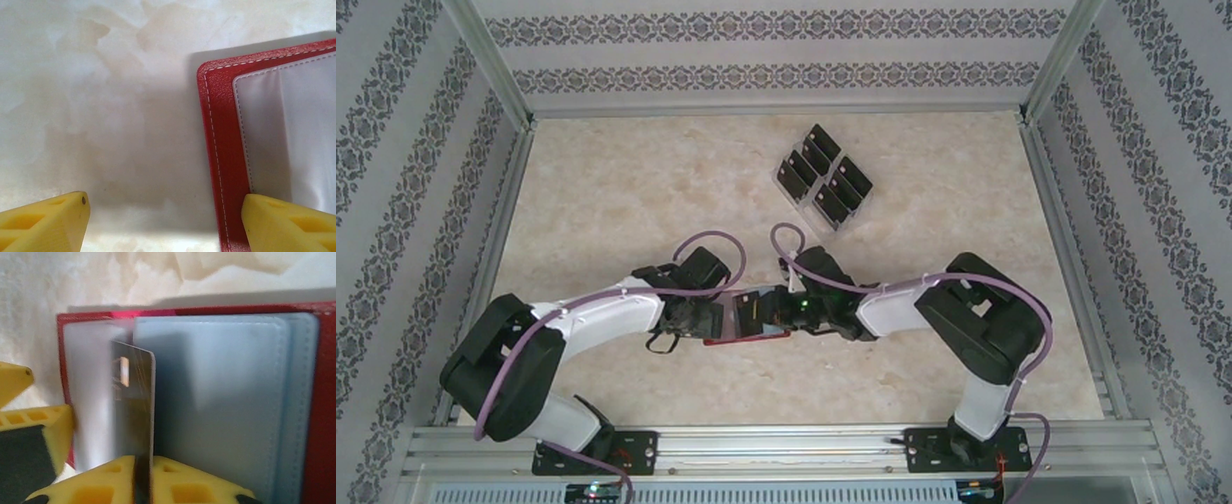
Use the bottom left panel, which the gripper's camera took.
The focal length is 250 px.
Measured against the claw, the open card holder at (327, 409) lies right.
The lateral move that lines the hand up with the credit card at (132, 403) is four millimetres left.
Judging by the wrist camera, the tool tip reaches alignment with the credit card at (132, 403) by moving up.
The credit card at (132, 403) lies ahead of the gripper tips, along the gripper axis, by fifteen millimetres.
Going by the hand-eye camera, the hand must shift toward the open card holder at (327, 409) up.
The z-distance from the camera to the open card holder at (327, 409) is fifty-eight millimetres.
